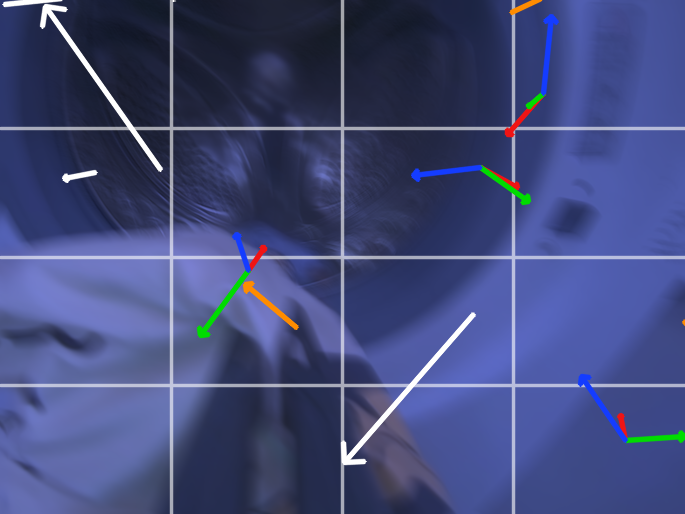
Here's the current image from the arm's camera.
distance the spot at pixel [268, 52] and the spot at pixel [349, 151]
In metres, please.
0.167 meters

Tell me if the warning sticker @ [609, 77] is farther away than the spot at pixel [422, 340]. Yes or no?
no

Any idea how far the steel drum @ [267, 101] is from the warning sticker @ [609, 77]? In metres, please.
0.351 meters

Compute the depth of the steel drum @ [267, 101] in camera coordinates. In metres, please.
0.473 meters

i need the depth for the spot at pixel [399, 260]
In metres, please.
0.328 meters

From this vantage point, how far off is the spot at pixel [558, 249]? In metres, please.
0.292 meters

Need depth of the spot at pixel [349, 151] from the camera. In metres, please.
0.543 meters

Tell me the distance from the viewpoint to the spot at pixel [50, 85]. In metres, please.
0.219 meters

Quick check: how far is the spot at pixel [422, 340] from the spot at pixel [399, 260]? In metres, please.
0.065 meters

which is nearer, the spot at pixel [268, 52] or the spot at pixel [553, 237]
the spot at pixel [553, 237]

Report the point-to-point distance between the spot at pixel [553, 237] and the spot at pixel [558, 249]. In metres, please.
0.012 meters

